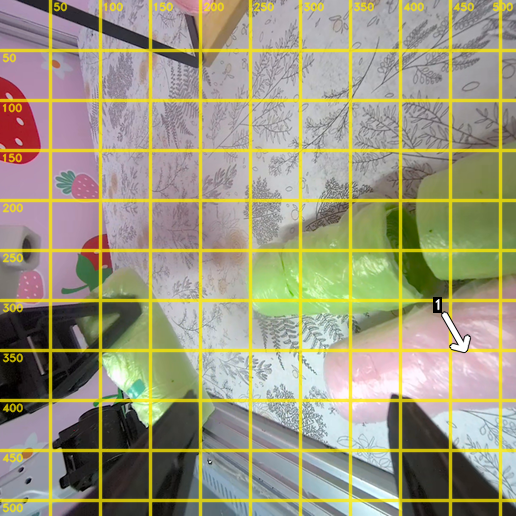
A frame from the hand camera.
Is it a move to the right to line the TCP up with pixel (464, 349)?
yes
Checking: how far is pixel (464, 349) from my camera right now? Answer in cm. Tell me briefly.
The distance from the camera to pixel (464, 349) is 13.4 centimeters.
